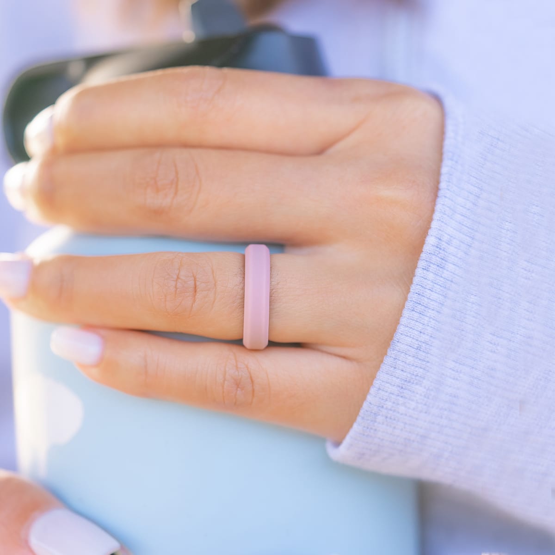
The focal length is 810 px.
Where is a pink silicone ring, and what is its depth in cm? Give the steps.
Position in the image: (256, 297)
Edge pixels: (255, 349), (257, 244)
Size in the image = sqrt((257 - 255)**2 + (349 - 244)**2) = 105 px
Physical size ~ 2.1 cm
Distance = focal length * physical size / size in the image = 810 * 2.1 / 105 = 16.2 cm
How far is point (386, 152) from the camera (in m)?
0.17
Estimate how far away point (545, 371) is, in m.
0.17
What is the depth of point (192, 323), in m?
0.17
